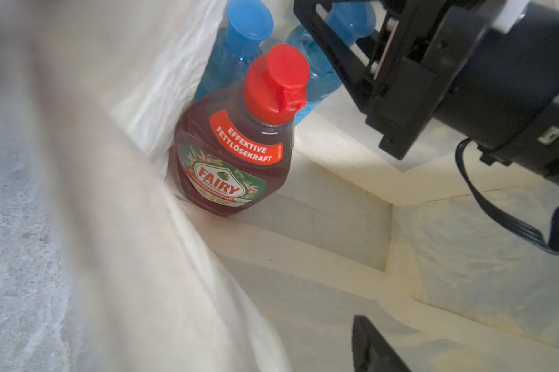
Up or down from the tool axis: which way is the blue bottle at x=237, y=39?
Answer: Up
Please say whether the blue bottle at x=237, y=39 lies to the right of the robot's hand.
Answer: No
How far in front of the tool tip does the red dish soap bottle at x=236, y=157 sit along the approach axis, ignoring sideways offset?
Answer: 82 mm
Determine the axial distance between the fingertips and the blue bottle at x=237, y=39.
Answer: 122 mm
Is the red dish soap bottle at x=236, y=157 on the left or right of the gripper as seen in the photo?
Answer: Left
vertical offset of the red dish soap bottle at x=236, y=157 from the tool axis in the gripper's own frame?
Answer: Up: 27 mm
